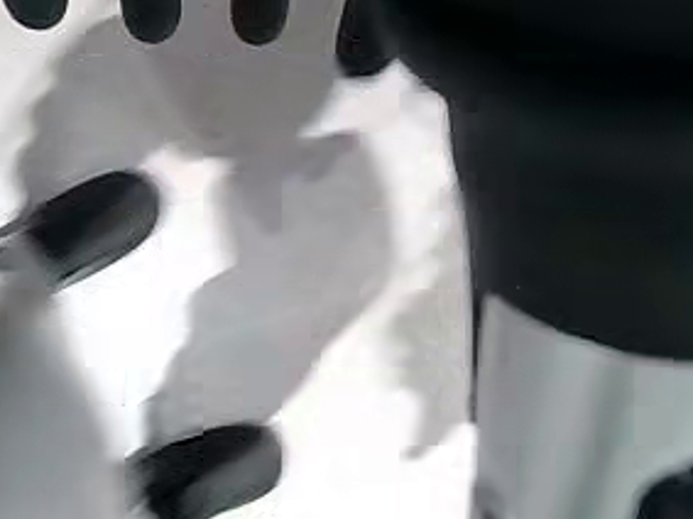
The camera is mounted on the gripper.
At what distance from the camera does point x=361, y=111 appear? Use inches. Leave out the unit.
28.6
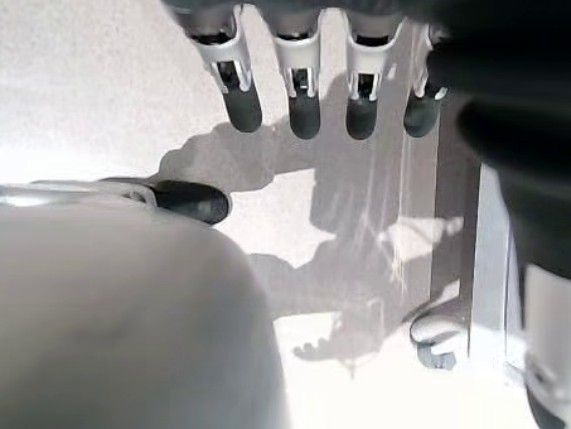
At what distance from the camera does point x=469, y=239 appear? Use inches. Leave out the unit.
29.8
